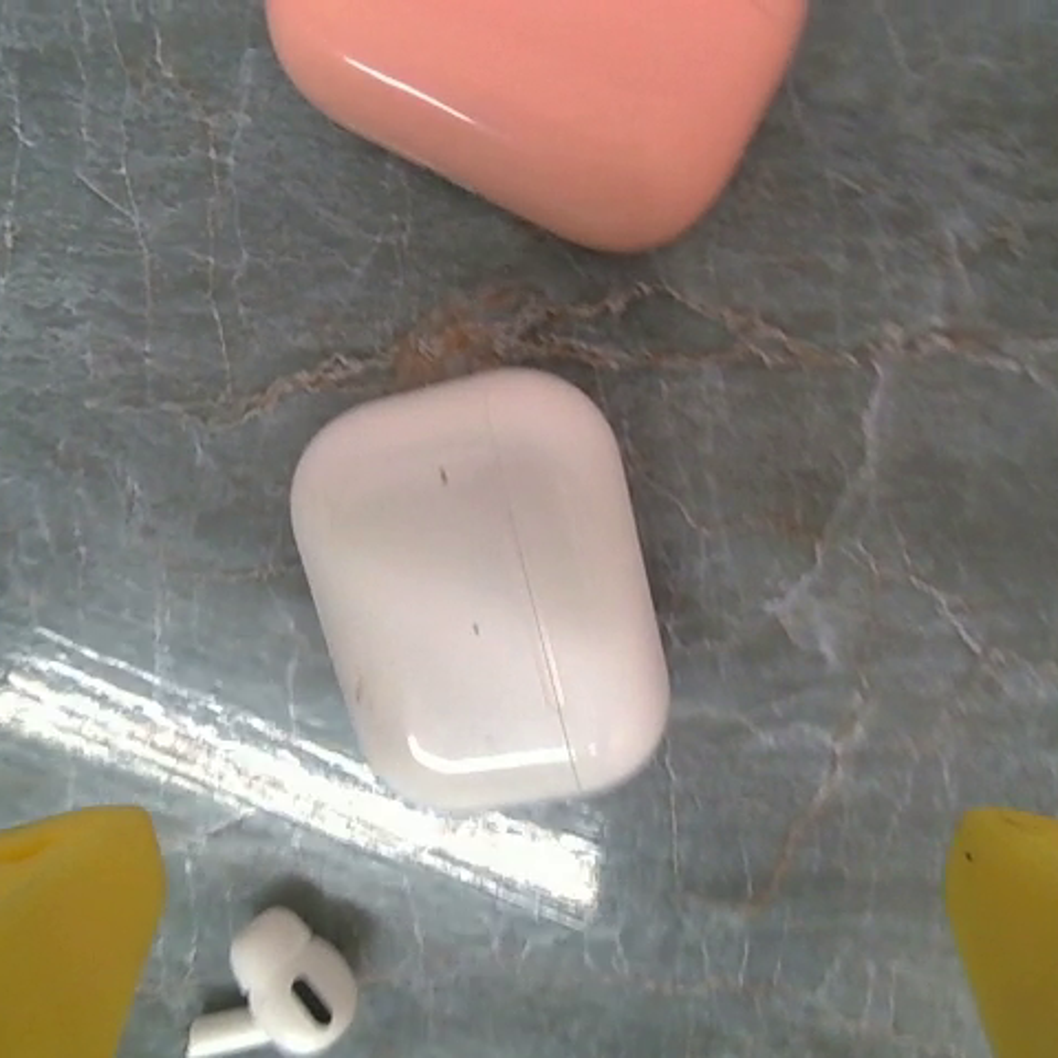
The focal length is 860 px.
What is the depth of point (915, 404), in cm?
12.3
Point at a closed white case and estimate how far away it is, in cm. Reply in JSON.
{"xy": [481, 583], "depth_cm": 10.9}
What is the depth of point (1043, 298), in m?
0.12
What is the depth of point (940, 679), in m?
0.13
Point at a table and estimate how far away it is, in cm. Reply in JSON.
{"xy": [981, 441], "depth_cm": 12.4}
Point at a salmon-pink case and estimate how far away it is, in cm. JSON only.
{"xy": [541, 100], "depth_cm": 9.7}
